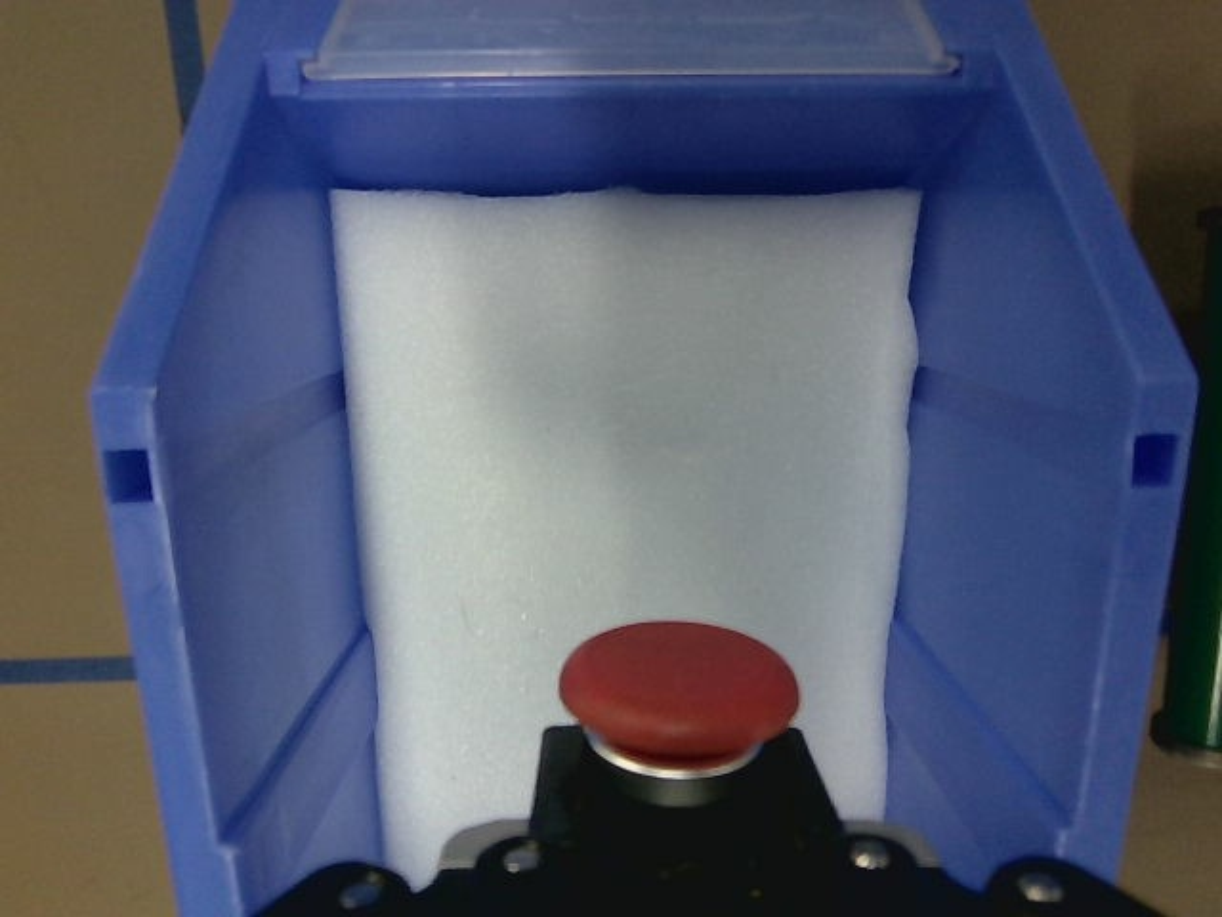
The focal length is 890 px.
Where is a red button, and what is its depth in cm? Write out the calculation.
Location: (684, 696)
Edge pixels: (559, 686), (797, 704)
Apparent span = sqrt((797 - 559)**2 + (704 - 686)**2) = 239 px
Real span ~ 3.9 cm
Depth = focal length * real span / apparent span = 890 * 3.9 / 239 = 14.5 cm
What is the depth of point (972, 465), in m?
0.230
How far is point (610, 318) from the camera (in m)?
0.262
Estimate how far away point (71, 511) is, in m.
0.305
